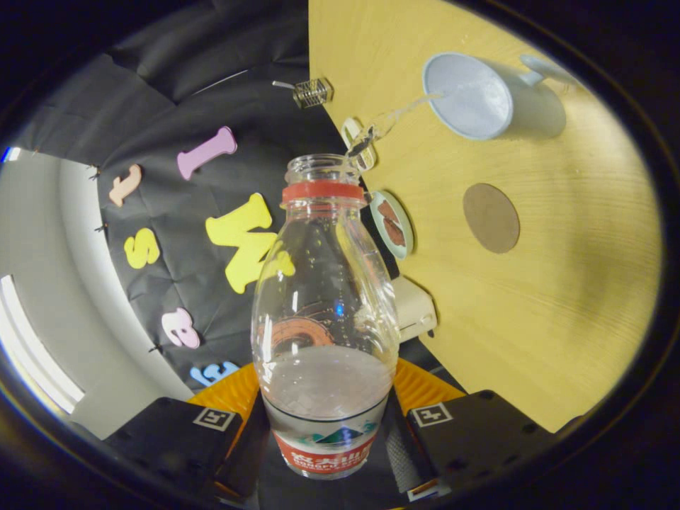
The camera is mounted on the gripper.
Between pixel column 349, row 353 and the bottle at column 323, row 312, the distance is 0.8 inches.
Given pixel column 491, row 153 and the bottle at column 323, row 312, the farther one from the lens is pixel column 491, row 153.
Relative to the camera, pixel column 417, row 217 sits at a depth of 19.2 inches.
